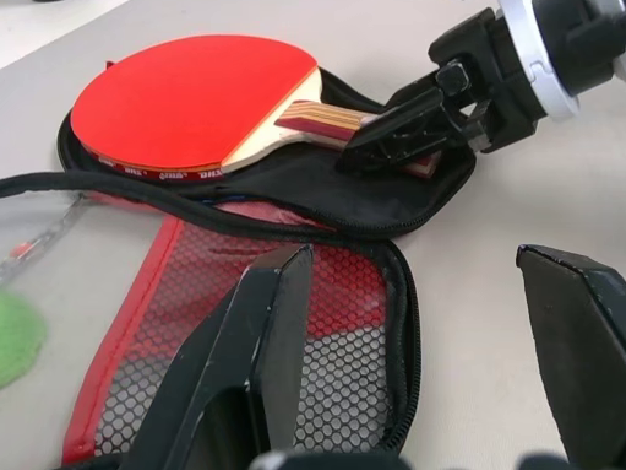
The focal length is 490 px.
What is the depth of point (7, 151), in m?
0.312
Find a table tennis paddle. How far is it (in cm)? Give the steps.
Position in the image: (194, 107)
Endpoints: (77, 138), (321, 79)
Size in pixels = sqrt((321 - 77)^2 + (138 - 79)^2) = 251 px
Real size: about 15.1 cm
Distance = focal length * real size / size in pixels = 490 * 15.1 / 251 = 29.5 cm
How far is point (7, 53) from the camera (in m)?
0.434
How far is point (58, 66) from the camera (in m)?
0.401
